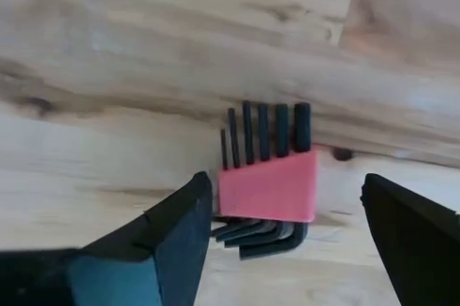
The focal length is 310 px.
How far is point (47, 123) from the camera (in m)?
0.103
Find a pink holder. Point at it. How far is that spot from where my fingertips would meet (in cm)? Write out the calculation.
Where the fingertips would meet: pixel (298, 192), depth ~ 10.9 cm
Pink holder: pixel (267, 190), depth ~ 11.0 cm
Forward = object depth - fingertip depth = 11.0 - 10.9 = 0.1 cm
Right of the fingertips ~ -1.1 cm
Down from the fingertips ~ -0.1 cm
Distance = sqrt(forward**2 + right**2 + down**2) = sqrt(0.1**2 + (-1.1)**2 + (-0.1)**2) = 1.1 cm
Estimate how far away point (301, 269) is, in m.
0.133
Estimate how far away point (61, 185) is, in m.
0.110
